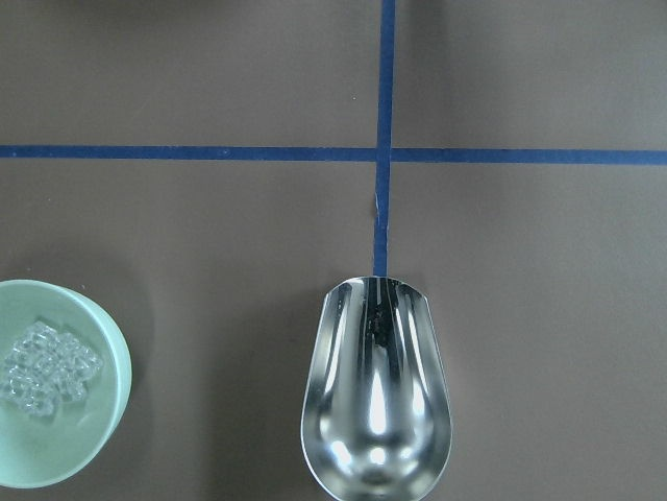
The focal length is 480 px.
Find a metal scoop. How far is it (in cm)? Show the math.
Pixel: (376, 422)
Edges: (306, 388), (446, 388)
Size in the image = 446 − 306 = 140 px
True size ≈ 9.6 cm
Distance = focal length × true size / size in the image = 480 × 9.6 / 140 = 32.9 cm
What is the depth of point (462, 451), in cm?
35.1
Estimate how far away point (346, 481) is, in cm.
31.7
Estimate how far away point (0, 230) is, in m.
0.379
